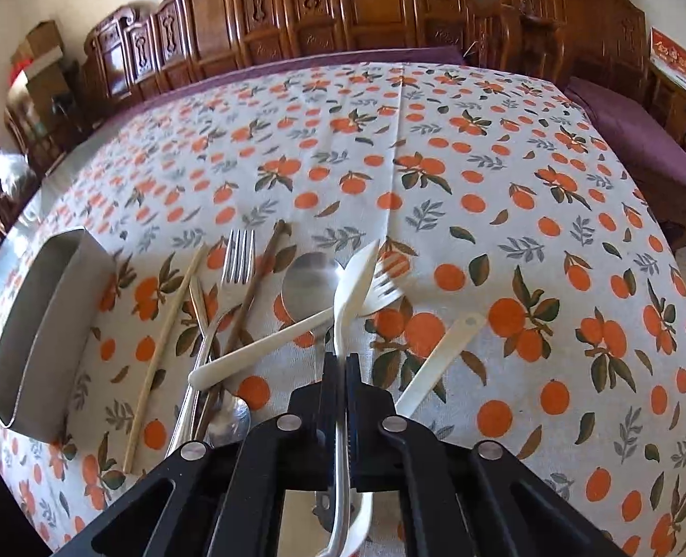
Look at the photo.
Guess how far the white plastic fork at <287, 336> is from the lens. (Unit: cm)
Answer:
17.6 cm.
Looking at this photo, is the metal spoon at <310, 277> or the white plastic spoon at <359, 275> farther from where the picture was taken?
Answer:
The metal spoon.
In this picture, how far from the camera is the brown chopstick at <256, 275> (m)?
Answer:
0.215 m.
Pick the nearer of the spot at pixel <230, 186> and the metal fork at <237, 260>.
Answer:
The metal fork at <237, 260>.
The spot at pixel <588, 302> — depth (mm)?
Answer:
163 mm.
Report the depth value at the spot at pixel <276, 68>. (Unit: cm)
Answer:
89.5 cm.
